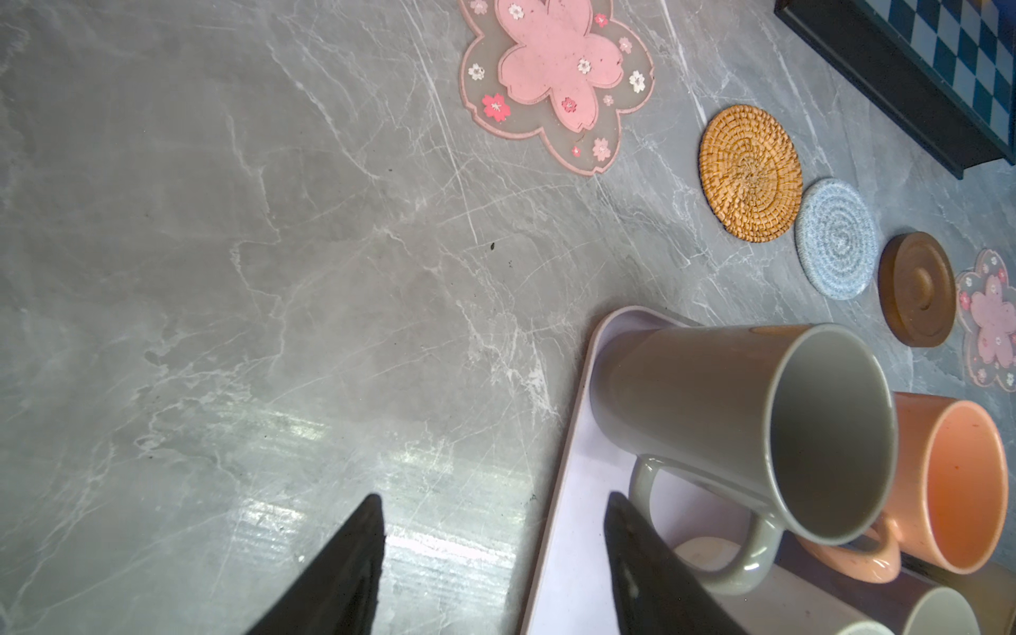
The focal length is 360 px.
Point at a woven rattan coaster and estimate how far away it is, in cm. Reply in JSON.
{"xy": [749, 166], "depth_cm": 29.5}
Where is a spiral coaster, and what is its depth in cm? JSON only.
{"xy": [834, 230], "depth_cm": 32.3}
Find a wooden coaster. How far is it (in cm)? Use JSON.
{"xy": [915, 270], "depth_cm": 35.6}
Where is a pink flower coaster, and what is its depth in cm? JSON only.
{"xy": [555, 71], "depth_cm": 24.5}
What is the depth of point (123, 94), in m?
0.171
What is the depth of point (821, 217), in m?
0.318
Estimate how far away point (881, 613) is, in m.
0.195
